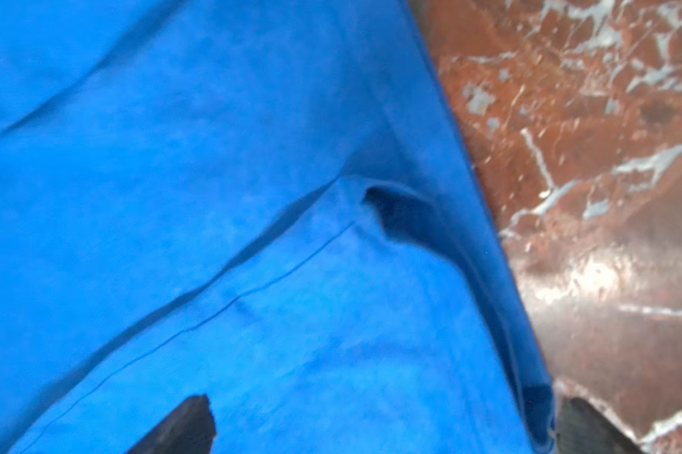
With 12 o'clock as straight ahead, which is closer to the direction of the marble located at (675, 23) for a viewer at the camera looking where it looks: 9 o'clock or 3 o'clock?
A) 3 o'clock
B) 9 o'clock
A
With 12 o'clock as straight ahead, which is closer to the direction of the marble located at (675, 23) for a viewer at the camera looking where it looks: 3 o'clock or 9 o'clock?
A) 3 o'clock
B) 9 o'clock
A
